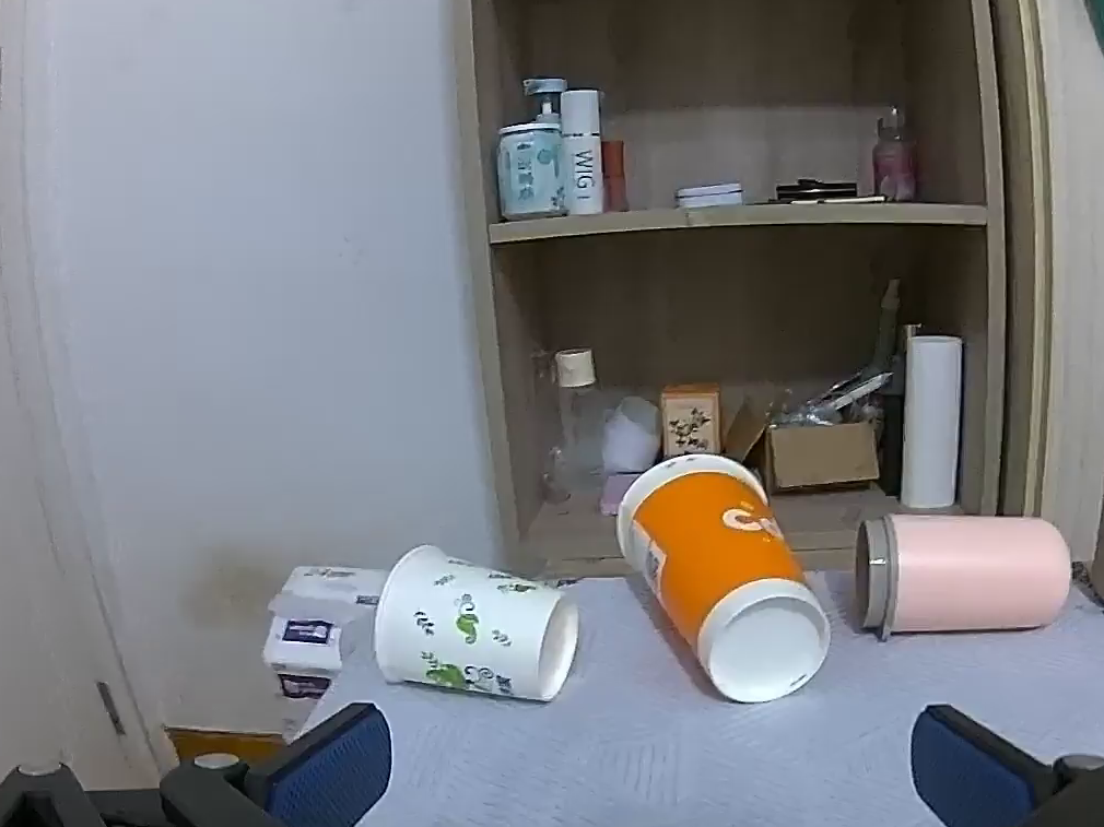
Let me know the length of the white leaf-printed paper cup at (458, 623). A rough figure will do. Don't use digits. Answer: ninety-nine millimetres
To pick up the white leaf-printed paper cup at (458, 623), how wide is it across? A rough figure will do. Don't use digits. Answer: fifty-nine millimetres
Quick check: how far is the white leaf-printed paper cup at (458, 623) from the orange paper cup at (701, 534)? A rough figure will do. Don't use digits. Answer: one hundred twenty-six millimetres
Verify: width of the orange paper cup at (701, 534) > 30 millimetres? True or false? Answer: true
